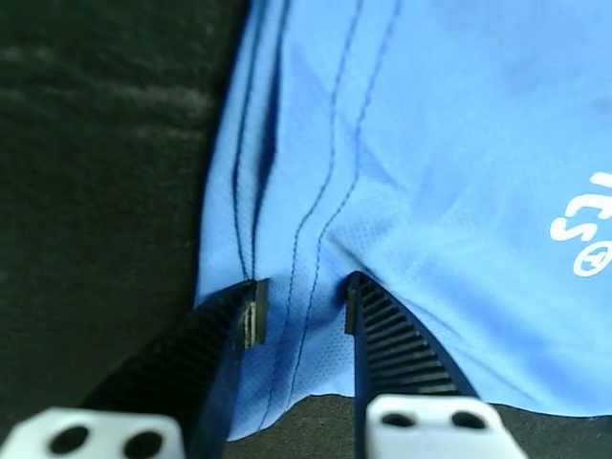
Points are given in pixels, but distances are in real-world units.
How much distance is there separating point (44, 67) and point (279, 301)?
86 millimetres

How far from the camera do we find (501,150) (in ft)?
0.413

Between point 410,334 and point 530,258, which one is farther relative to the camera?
point 530,258

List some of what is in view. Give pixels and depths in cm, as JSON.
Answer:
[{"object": "blue shirt", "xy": [430, 143], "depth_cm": 12.1}]

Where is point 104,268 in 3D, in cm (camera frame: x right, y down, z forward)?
(-5.3, 1.3, 12.2)

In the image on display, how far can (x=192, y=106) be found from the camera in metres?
0.103

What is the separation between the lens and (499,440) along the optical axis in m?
0.073

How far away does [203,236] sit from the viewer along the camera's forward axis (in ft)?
0.395

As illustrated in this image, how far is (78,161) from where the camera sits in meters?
0.104

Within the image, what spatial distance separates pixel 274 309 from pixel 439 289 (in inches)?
2.19

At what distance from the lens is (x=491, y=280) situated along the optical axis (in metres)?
0.149

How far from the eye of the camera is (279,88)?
3.95 inches

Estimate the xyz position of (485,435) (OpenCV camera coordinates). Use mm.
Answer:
(32, 36, 74)

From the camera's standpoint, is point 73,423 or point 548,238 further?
point 548,238

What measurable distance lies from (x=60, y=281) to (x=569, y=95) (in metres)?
0.150

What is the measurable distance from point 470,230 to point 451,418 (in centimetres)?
7.2

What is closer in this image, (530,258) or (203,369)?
(203,369)

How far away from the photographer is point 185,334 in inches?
3.98
